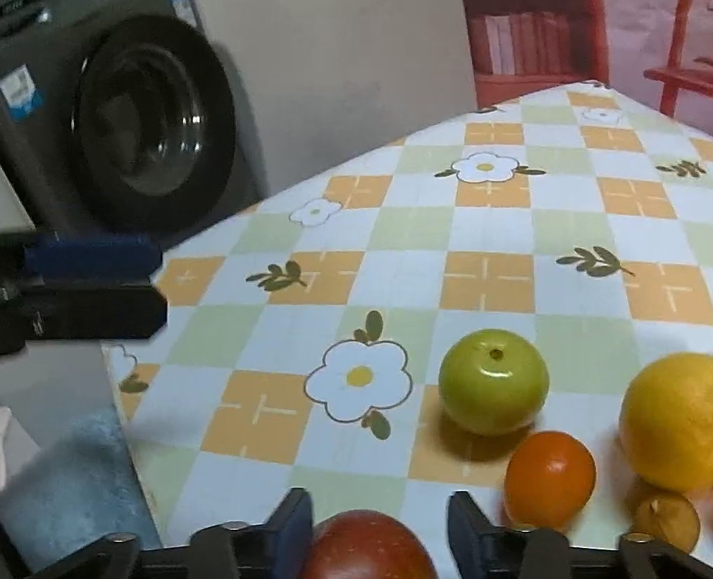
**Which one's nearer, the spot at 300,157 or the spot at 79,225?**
The spot at 79,225

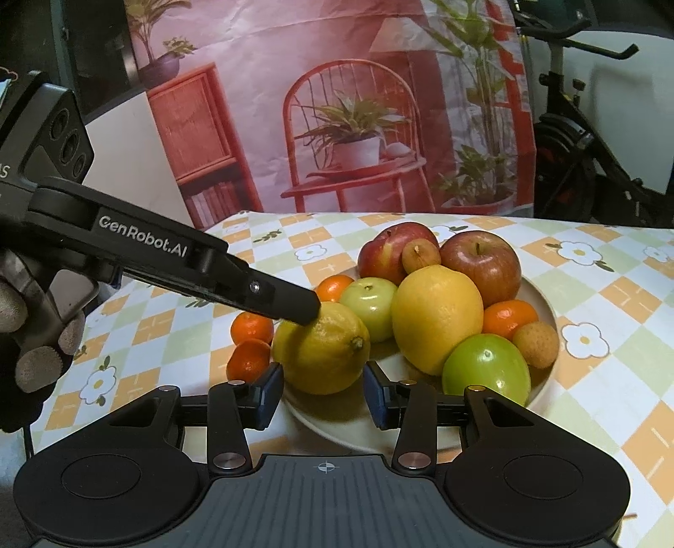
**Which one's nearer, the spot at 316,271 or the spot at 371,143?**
The spot at 316,271

